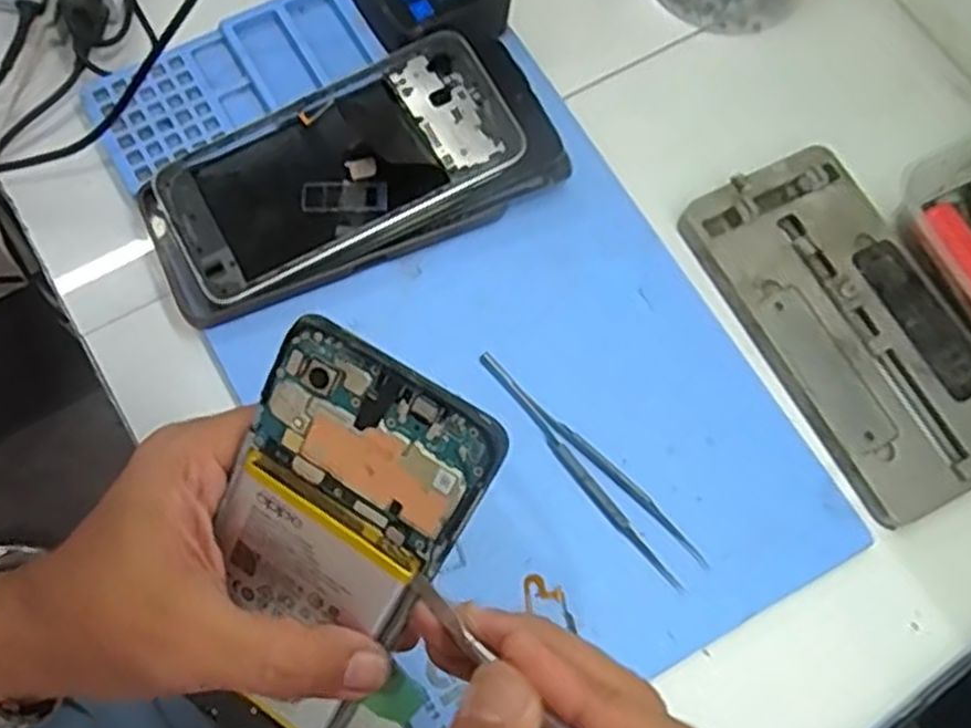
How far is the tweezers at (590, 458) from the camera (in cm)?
37.5
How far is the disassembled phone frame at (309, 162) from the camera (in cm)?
39.4
